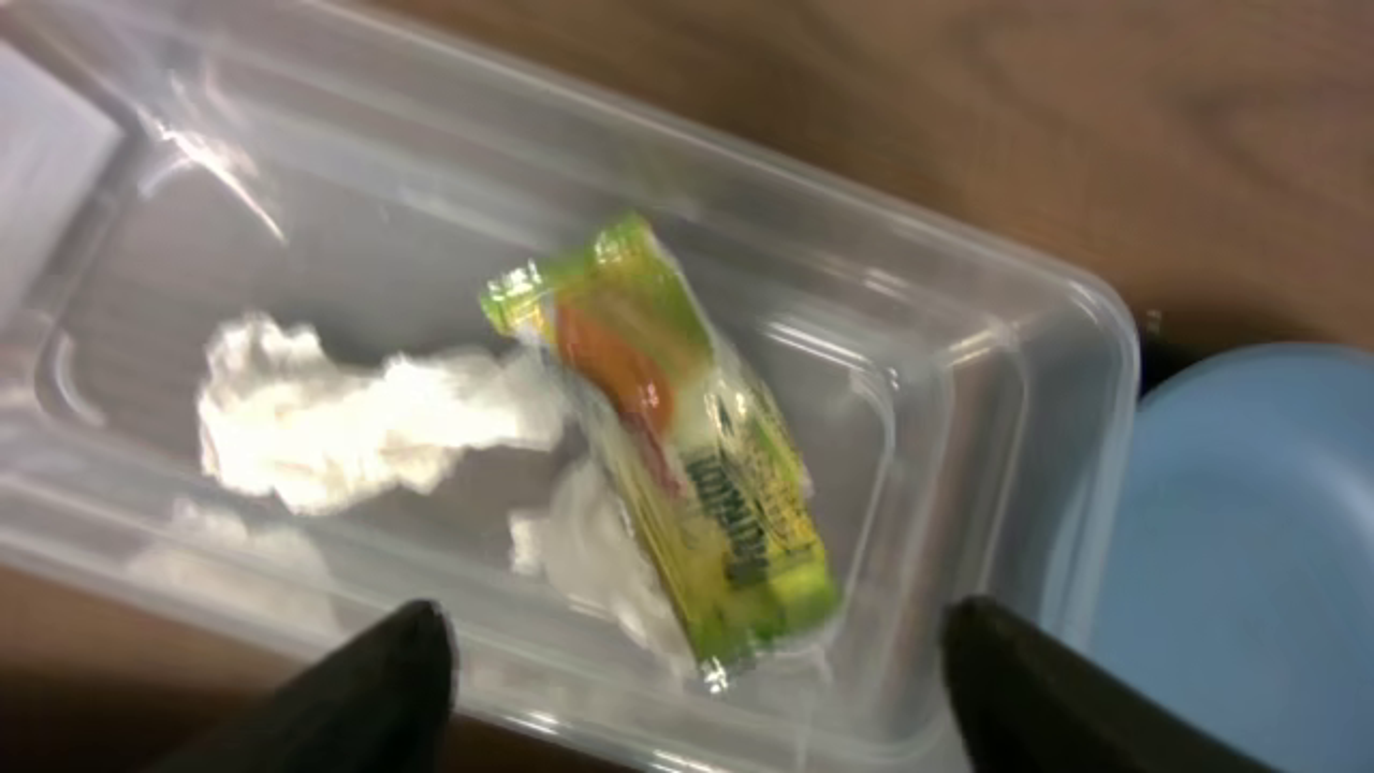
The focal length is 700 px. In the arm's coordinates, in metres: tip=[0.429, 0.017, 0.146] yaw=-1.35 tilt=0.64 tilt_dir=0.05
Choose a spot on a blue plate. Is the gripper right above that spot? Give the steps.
Blue plate: at (1233, 632)
Where the gripper would land: (642, 572)
Error right in the image: about 0.229 m
Error up in the image: about -0.026 m
Image right, in the arm's axes = (cos(yaw), sin(yaw)) = (cos(-1.35), sin(-1.35)) = (0.219, -0.976)
Image up, in the arm's axes = (-sin(yaw), cos(yaw)) = (0.976, 0.219)
Move = error right * image right + error up * image up = 0.229 * (0.219, -0.976) + (-0.026) * (0.976, 0.219) = (0.025, -0.229) m
Goal = tip + move = (0.429, 0.017) + (0.025, -0.229) = (0.454, -0.212) m
Distance to move = sqrt(0.025^2 + (-0.229)^2) = 0.230 m
Lined up (within 0.02 m)? 0.230 >= 0.02, so no
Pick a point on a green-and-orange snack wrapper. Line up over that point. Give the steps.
Green-and-orange snack wrapper: at (690, 439)
Where the gripper would land: (642, 572)
Error right in the image: about 0.012 m
Error up in the image: about 0.037 m
Image right, in the arm's axes = (cos(yaw), sin(yaw)) = (cos(-1.35), sin(-1.35)) = (0.219, -0.976)
Image up, in the arm's axes = (-sin(yaw), cos(yaw)) = (0.976, 0.219)
Move = error right * image right + error up * image up = 0.012 * (0.219, -0.976) + 0.037 * (0.976, 0.219) = (0.039, -0.004) m
Goal = tip + move = (0.429, 0.017) + (0.039, -0.004) = (0.468, 0.013) m
Distance to move = sqrt(0.039^2 + (-0.004)^2) = 0.039 m
Lined up before the move (within 0.02 m)? 0.039 >= 0.02, so no
